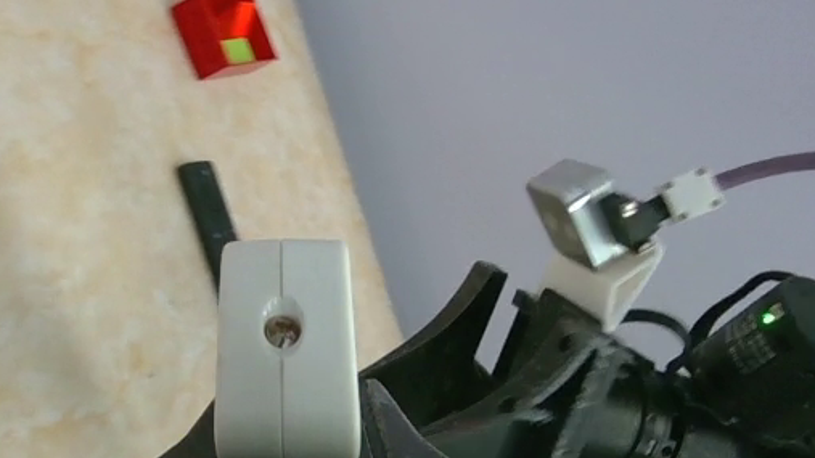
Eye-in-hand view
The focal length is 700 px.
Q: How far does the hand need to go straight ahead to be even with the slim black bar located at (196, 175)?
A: About 13.5 in.
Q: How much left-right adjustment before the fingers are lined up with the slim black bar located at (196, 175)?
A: 3.4 in left.
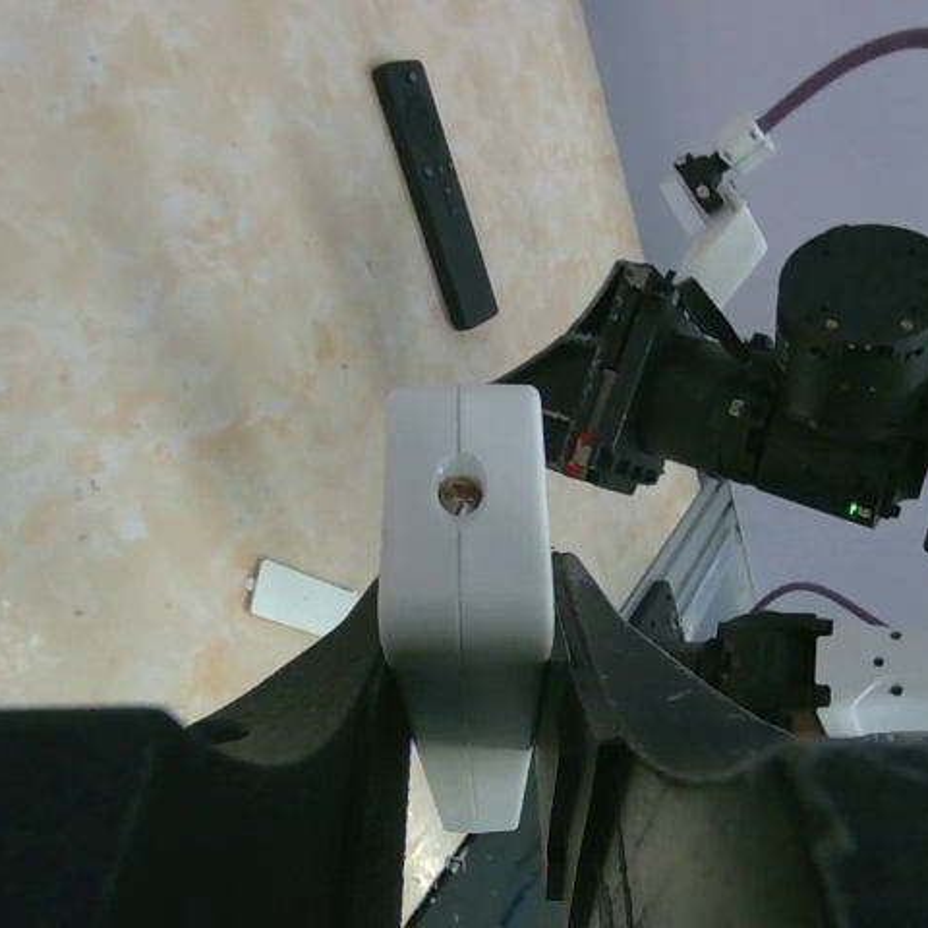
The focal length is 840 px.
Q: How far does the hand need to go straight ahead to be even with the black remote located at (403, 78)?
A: About 14.7 in.
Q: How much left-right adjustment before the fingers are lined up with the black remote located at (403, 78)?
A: 1.8 in left.
